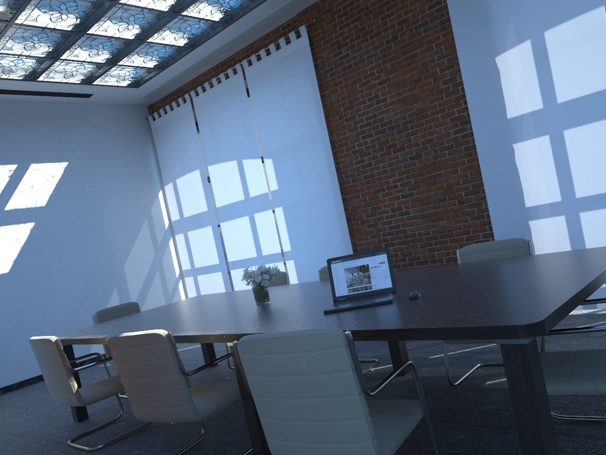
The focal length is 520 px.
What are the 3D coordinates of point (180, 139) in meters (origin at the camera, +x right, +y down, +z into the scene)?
(-2.01, -1.78, 8.57)

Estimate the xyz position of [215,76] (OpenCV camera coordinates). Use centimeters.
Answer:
(-132, -259, 790)

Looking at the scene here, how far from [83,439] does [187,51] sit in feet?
16.8

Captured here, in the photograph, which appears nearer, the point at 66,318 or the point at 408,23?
the point at 408,23

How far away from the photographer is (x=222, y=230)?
8.23 m

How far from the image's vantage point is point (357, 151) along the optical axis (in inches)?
251

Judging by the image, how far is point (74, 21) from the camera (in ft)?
18.6

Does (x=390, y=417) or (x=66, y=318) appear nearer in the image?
(x=390, y=417)

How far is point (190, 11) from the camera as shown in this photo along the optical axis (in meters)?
6.00

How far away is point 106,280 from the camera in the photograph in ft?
27.0

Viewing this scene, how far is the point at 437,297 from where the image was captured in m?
2.72

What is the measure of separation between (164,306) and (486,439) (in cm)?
377

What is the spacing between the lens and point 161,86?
8277mm

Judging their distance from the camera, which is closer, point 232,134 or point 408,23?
point 408,23

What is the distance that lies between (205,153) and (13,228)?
9.61ft

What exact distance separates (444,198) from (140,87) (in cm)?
512

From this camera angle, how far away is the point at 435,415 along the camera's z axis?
326 cm

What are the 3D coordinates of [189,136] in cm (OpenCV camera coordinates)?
(-183, -179, 841)

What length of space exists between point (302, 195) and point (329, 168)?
0.61 m

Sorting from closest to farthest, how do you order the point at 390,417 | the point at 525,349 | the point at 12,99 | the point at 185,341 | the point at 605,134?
the point at 525,349 < the point at 390,417 < the point at 185,341 < the point at 605,134 < the point at 12,99

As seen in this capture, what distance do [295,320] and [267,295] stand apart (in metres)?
1.07

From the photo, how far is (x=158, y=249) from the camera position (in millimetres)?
8970

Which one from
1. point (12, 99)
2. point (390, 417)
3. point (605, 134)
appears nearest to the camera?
point (390, 417)
